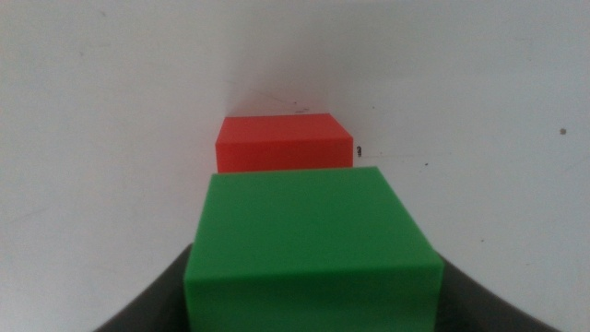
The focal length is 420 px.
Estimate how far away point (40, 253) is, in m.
0.197
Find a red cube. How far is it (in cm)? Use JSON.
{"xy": [283, 142], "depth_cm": 14.5}
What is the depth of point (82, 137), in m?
0.184
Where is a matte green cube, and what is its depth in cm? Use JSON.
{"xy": [314, 259], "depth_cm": 8.5}
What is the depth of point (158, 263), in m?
0.204
